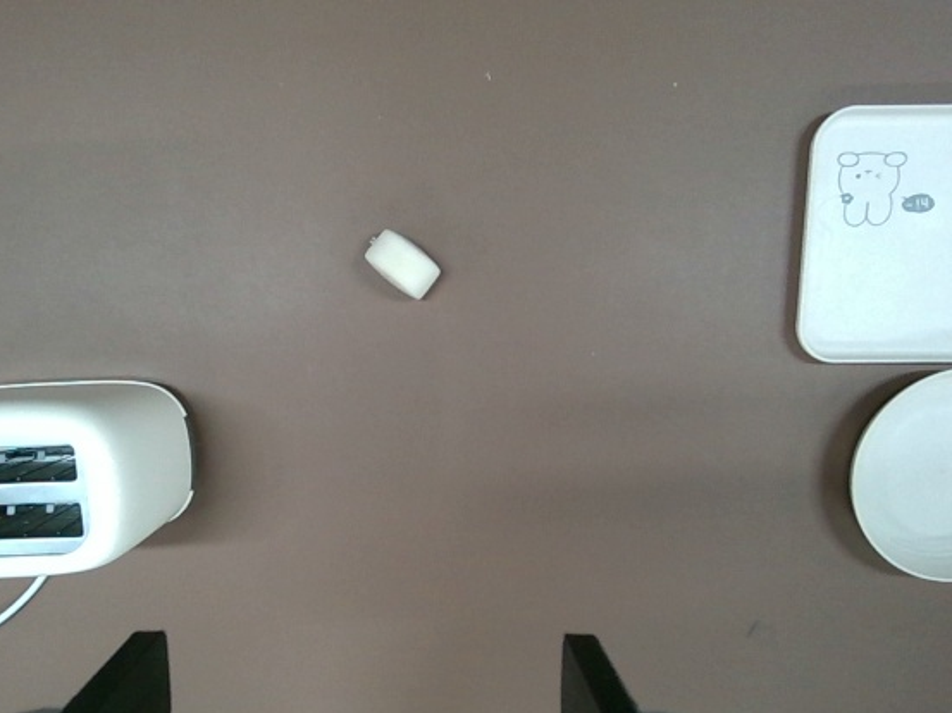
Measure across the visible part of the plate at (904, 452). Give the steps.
Physical size ≈ 16.3 cm
Opposite edges: (901, 393), (901, 569)
Size in the image = 569 - 393 = 176 px
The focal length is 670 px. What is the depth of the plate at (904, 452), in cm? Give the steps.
Depth = focal length × physical size / size in the image = 670 × 16.3 / 176 = 62.1 cm
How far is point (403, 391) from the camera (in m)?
0.618
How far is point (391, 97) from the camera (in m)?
0.585
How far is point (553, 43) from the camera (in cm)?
57.8
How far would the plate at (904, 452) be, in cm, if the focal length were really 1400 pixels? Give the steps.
Depth = focal length × physical size / size in the image = 1400 × 16.3 / 176 = 129.7 cm
